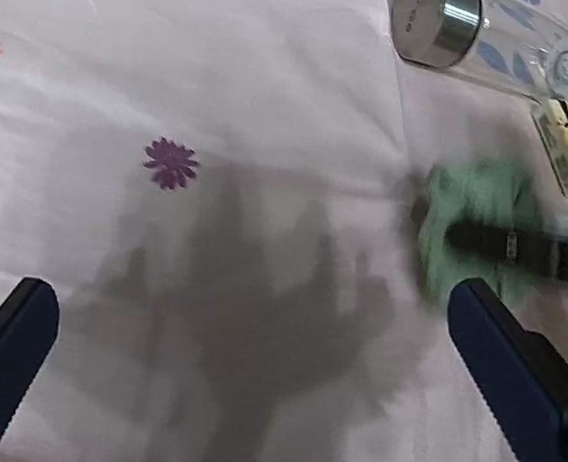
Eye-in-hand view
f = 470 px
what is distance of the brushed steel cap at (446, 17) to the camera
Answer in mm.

241 mm

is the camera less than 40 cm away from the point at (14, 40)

Yep

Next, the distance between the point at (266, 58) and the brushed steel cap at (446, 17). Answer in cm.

10.9 cm

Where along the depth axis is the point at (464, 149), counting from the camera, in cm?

27.0 cm

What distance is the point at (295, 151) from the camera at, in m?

0.228 m

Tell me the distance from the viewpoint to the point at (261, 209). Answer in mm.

210 mm

